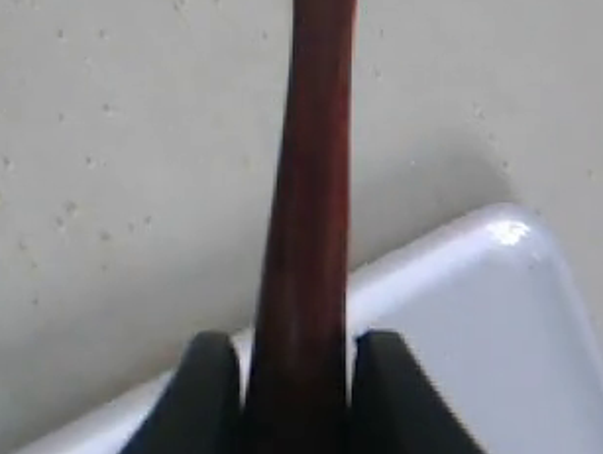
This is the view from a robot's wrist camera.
Operator: What's the depth of the surface at (8, 4) in this frame?
Robot: approximately 27.7 centimeters
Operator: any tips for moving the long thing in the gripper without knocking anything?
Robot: keep a steady grip on it and lift it clear of the rim below before moving it sideways.
Operator: How far does the surface at (511, 449) lie from the point of view of this shot?
Robot: approximately 36.4 centimeters
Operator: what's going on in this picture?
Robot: a gripper with dark fingers is holding a long reddish-brown stick or handle over a shiny white tray-like item on a pale speckled surface.
Operator: Pick the farther one: the tray at (503, 364) or the point at (313, 111).
Robot: the tray
Operator: Is the surface at (187, 399) more than 15 centimeters from where the picture was taken?
Robot: no
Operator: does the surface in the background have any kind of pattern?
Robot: yes, it's pale with small darker specks scattered over it.
